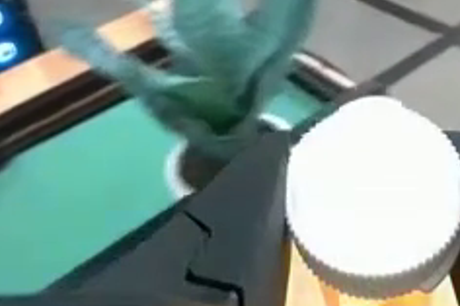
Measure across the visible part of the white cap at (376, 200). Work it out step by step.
Actual span ≈ 2.8 cm
Endpoints: (376, 96), (376, 297)
Span in the image = 297 - 96 = 201 px
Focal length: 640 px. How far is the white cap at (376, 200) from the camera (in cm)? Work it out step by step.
Depth = focal length × actual span / span in the image = 640 × 2.8 / 201 = 8.9 cm
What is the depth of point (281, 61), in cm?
41.0
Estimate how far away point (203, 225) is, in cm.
7.2
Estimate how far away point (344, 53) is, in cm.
223.6
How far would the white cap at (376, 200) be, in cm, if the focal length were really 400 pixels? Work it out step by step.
Depth = focal length × actual span / span in the image = 400 × 2.8 / 201 = 5.6 cm
